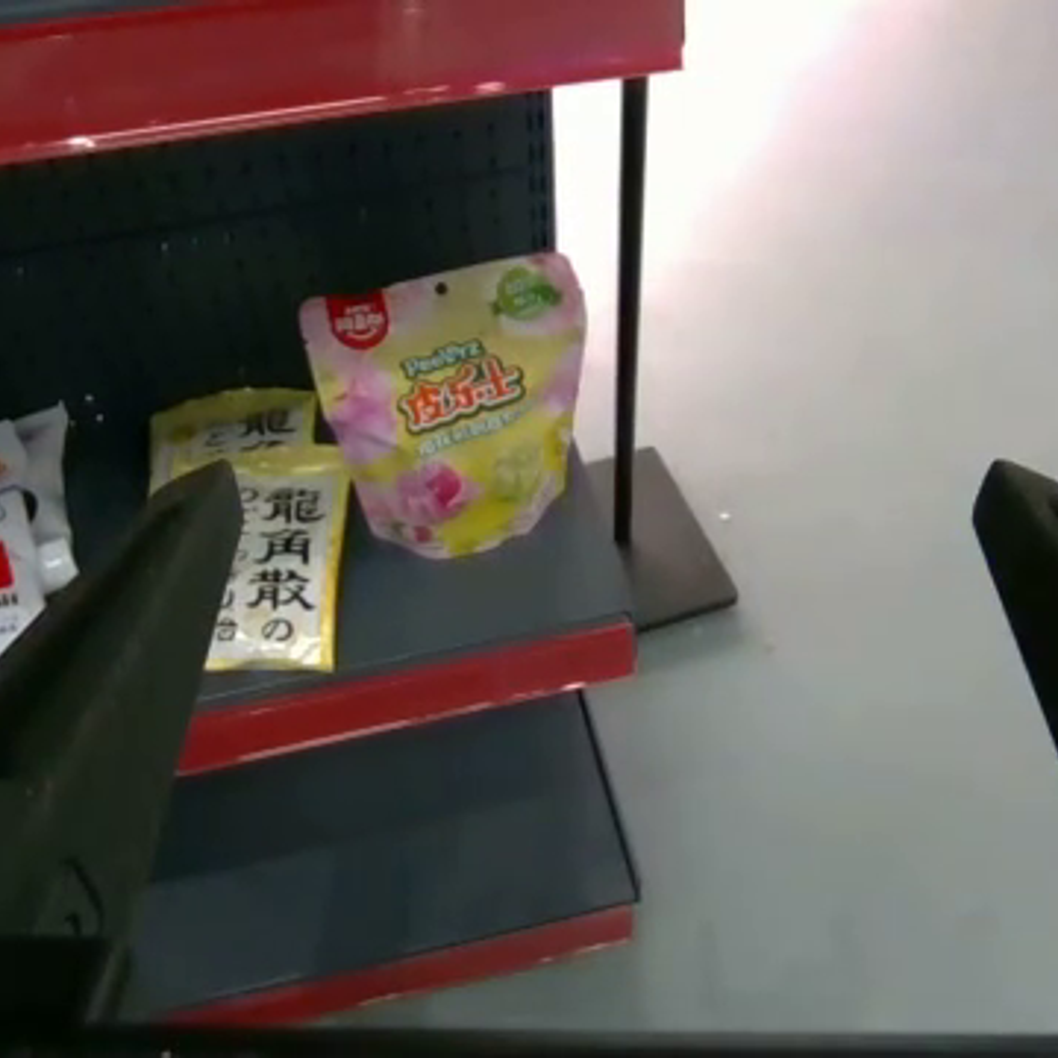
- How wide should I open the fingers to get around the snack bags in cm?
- ~16.0 centimetres
